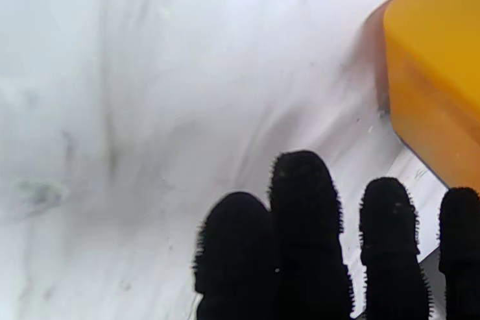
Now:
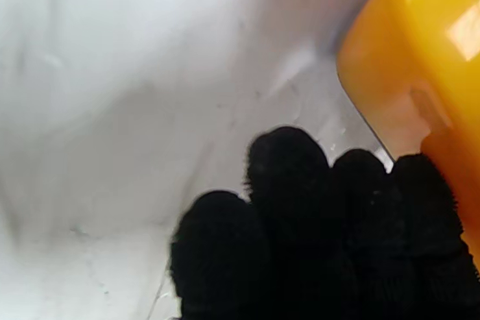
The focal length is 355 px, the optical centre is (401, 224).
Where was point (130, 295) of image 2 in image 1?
[188, 256]
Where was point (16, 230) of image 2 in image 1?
[113, 168]
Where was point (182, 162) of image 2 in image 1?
[247, 125]
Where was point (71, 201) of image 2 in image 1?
[158, 148]
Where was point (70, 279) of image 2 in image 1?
[145, 228]
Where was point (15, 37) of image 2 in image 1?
out of view
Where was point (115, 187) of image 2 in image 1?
[193, 141]
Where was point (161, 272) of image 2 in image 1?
hidden
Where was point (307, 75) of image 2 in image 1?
[355, 54]
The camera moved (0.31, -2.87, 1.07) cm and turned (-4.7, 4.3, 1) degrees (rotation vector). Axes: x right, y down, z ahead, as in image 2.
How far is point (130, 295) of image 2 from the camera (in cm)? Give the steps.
In image 1: (188, 256)
Lens distortion: small
Corrected for the turn = (188, 256) rotated by (4.7, -4.3, -1) degrees = (151, 232)
Shift in y = 232 - 295 = -63 px
Pixels from centre = 232 - 224 = 8 px
Depth = (focal length · move down - pixels from centre · move ahead) / shift = (355 · (-2.87) - 8 · 1.07) / (-63) = (-1018.85 - 8.56) / (-63) = -1027.41 / (-63) = 16.3 cm
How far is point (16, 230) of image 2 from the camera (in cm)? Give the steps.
In image 1: (113, 168)
Lens distortion: too large to triangulate
Estimated depth ≈ 10.1 cm
